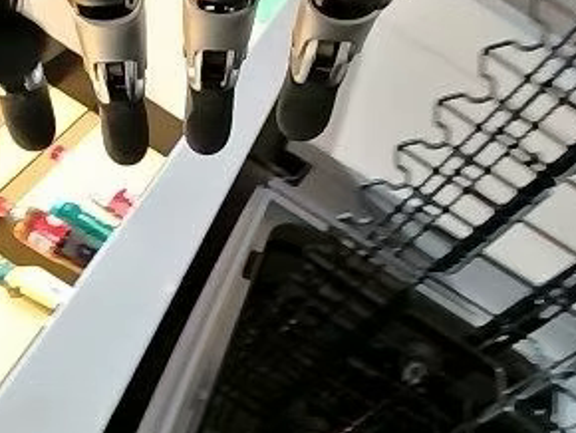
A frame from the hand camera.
Where along the depth axis is the spot at 455,340, counting from the camera? Report lengths in cm.

52.4 cm

i need the depth for the spot at 243,0
Report lengths in cm.

14.6 cm

Relative to the spot at 245,8, how far back does the spot at 386,416 sit? Report lengths in cm.

40.5 cm

Given 20 cm, is the spot at 394,273 nearer the camera than that?

no

Work out how far the spot at 167,388 is from the camera's viewpoint. Report lengths in cm.

29.2 cm

